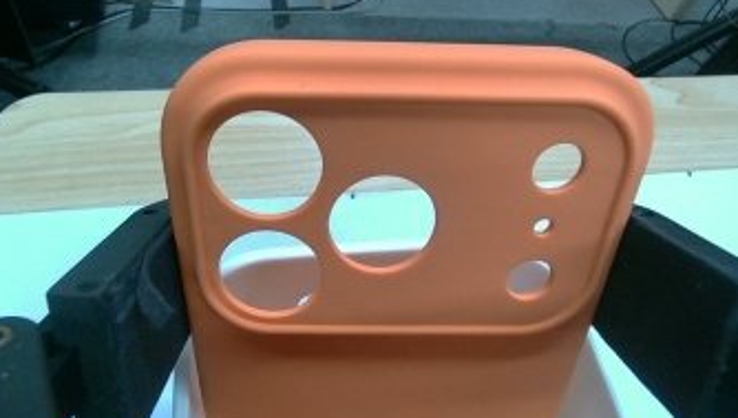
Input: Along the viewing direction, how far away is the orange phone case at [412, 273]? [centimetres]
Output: In camera coordinates, the orange phone case at [412, 273] has a depth of 8.2 cm.
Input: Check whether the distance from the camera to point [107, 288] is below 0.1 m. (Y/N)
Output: Y
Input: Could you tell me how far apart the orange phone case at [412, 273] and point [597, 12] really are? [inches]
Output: As the crow flies, the orange phone case at [412, 273] to point [597, 12] is 74.5 in.
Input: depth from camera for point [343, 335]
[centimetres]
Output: Along the camera's viewing axis, point [343, 335] is 8.6 cm out.
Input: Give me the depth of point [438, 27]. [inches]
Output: From where the picture was taken, point [438, 27] is about 59.9 in away.
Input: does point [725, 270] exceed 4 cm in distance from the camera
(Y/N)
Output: Y
